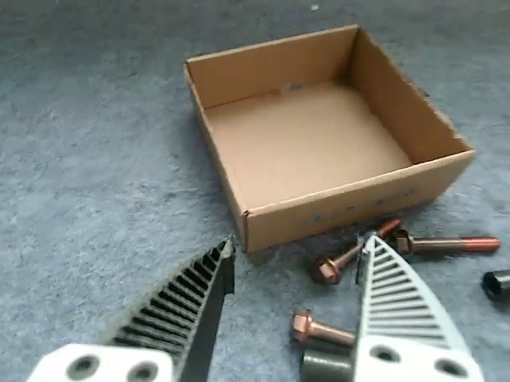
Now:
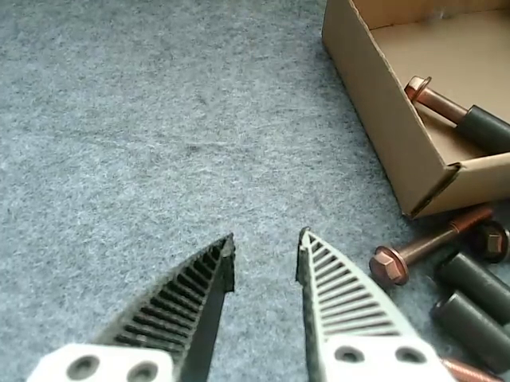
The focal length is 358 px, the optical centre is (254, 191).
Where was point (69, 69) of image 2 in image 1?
[63, 139]
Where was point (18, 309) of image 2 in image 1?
[35, 334]
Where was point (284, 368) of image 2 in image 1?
[252, 356]
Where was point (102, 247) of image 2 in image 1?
[101, 279]
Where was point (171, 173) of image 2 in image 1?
[154, 217]
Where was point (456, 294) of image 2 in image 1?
hidden
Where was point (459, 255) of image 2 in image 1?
hidden
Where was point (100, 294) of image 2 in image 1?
[103, 317]
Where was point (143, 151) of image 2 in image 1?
[129, 201]
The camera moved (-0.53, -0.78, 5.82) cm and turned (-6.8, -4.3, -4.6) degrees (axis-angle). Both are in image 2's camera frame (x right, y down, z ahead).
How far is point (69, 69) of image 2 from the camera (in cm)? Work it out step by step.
Same point in image 1: (63, 139)
Lens distortion: small
With the camera's turn undone = (63, 139) rotated by (6.8, 4.3, 4.6) degrees = (98, 83)
Disparity in x = 98 - 69 = 29 px
Pixels from centre = 98 - 254 = -156 px
Depth = (focal length * move right - pixels from centre * move ahead) / disparity = (358 * (-0.53) - (-156) * 5.82) / 29 = (-189.74 - (-907.92)) / 29 = 718.18 / 29 = 24.8 cm
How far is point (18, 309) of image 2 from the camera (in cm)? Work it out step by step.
Same point in image 1: (35, 334)
Lens distortion: small
With the camera's turn undone = (35, 334) rotated by (6.8, 4.3, 4.6) degrees = (69, 267)
Disparity in x = 69 - 18 = 51 px
Pixels from centre = 69 - 254 = -185 px
Depth = (focal length * move right - pixels from centre * move ahead) / disparity = (358 * (-0.53) - (-185) * 5.82) / 51 = (-189.74 - (-1076.7)) / 51 = 886.96 / 51 = 17.4 cm
